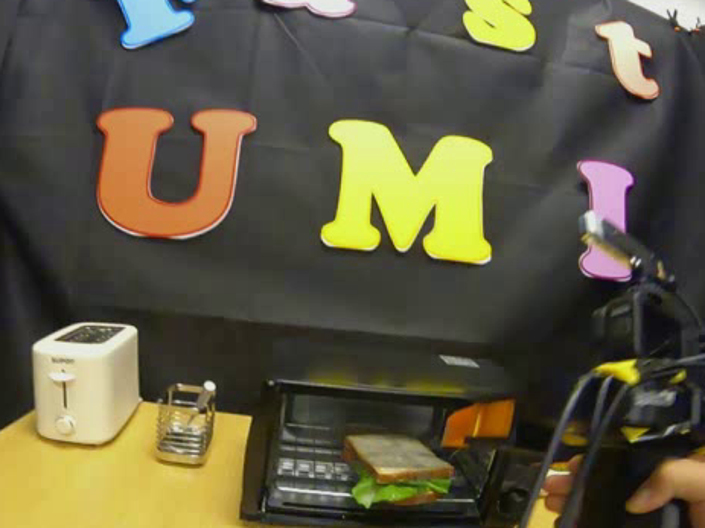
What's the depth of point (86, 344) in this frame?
0.570 meters
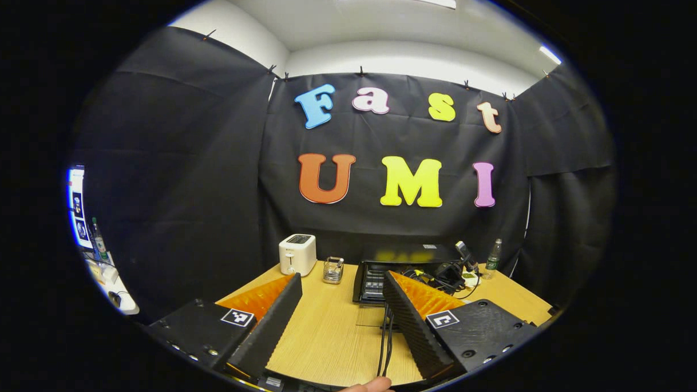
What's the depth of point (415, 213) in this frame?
0.859 meters
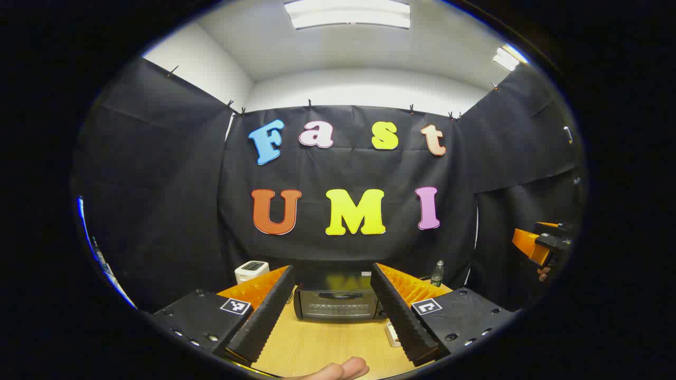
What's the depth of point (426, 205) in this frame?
0.854 meters
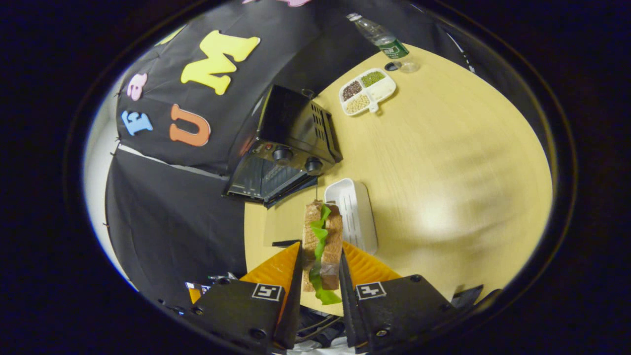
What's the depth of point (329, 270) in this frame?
0.106 meters
